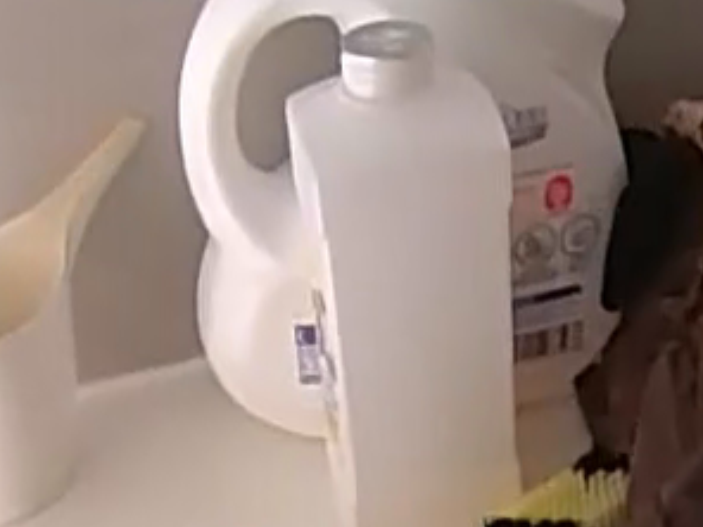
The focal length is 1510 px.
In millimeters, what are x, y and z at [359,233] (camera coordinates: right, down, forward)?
(4, -11, 593)

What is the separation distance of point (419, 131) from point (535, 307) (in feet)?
0.51

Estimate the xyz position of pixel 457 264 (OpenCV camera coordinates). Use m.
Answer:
(0.042, 0.001, 0.595)

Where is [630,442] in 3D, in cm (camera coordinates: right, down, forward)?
(12.1, 7.8, 64.7)

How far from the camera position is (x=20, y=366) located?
0.67m

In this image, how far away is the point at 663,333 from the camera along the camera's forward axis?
2.113 ft

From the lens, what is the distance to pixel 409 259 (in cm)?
59.7

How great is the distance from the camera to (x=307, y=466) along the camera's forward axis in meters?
0.71

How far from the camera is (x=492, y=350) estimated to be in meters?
0.62

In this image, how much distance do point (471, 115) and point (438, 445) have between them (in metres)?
0.15

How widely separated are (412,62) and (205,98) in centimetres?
13.2

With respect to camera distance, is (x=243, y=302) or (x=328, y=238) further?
(x=243, y=302)

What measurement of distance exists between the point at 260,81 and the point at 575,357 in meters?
0.20

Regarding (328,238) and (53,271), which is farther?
(53,271)

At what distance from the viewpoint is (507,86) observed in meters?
0.63

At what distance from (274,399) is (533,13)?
0.738ft

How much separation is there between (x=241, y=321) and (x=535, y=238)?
140 millimetres

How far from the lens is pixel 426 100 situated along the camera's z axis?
1.856 feet

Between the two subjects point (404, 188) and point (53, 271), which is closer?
point (404, 188)

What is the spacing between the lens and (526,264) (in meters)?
0.68

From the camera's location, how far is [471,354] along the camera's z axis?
620 millimetres
